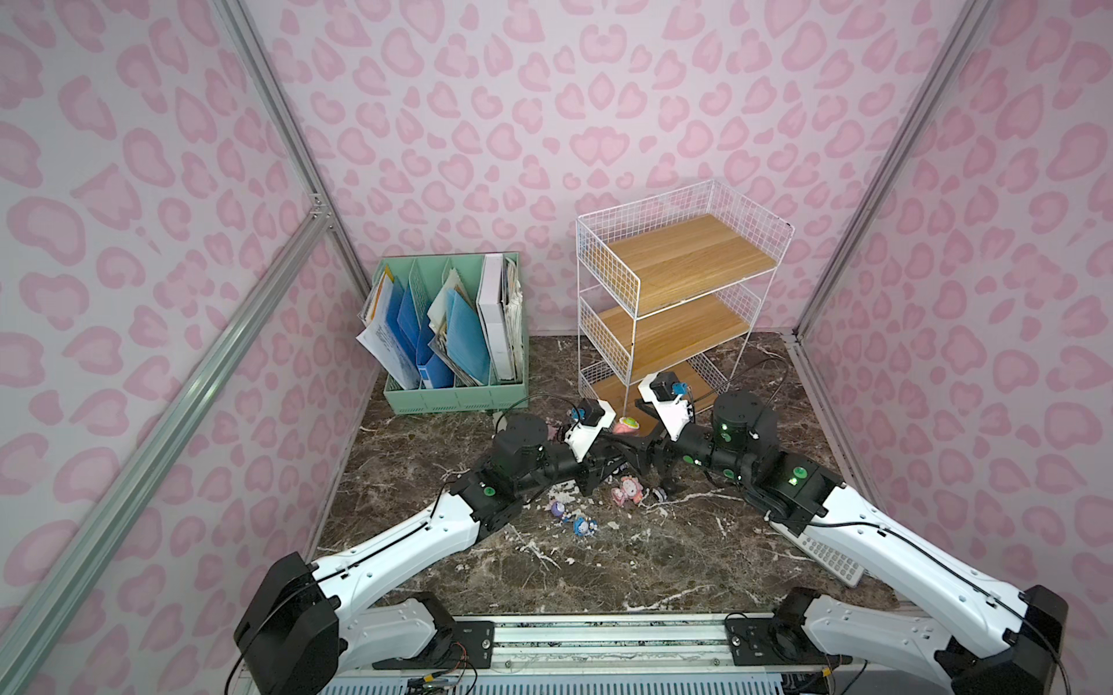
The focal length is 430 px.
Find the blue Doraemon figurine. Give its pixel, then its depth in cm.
(582, 527), 86.0 cm
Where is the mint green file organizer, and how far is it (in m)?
(468, 397), 1.031 m
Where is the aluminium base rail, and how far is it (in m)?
(466, 643), 0.749 m
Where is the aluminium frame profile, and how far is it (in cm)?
(210, 380), 63.1 cm
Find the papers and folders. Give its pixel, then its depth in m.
(461, 340), 0.957 m
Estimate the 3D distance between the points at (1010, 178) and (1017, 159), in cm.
2.8
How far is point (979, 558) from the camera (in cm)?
74.7
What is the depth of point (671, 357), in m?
0.85
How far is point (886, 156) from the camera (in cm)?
89.3
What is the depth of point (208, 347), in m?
0.67
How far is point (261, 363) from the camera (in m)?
0.80
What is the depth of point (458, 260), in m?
1.04
